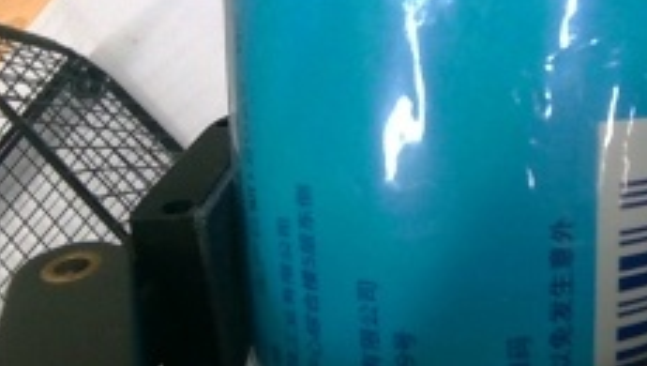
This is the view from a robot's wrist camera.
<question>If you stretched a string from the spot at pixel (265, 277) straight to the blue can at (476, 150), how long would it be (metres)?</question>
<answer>Approximately 0.032 m</answer>
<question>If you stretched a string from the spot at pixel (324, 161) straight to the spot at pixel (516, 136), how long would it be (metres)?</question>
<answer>Approximately 0.021 m</answer>
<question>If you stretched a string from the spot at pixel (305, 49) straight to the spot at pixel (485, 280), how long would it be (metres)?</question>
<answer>Approximately 0.031 m</answer>
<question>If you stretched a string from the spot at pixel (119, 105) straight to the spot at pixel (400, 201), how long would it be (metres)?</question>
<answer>Approximately 0.293 m</answer>
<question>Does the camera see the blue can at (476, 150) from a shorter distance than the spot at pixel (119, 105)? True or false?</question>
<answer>True</answer>
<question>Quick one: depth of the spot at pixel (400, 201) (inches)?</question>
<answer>Approximately 2.5 in</answer>
